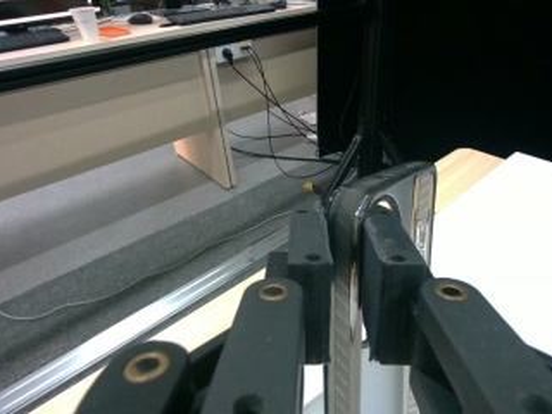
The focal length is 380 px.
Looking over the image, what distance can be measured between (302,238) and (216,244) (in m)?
1.518

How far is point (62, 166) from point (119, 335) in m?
0.653

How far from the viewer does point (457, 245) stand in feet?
1.470

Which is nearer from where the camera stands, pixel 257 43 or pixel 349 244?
pixel 349 244

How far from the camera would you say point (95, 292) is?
1.427m

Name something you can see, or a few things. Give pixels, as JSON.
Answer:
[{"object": "case", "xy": [392, 202]}]

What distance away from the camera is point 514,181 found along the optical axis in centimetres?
54.3

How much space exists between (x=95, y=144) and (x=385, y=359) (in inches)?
62.06

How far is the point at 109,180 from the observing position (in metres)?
2.102

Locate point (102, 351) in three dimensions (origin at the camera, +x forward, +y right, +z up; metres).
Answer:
(1.218, -0.541, -0.452)

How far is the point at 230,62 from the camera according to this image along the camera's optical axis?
1571mm

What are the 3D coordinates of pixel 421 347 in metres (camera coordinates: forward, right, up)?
(0.070, 0.028, -0.027)

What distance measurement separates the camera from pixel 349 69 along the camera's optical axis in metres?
1.468

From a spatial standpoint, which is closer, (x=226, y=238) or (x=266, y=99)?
(x=226, y=238)

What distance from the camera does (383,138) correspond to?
5.076 feet

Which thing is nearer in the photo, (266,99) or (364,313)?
(364,313)

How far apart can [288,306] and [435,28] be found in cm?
138.2

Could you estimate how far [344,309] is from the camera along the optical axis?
97 millimetres
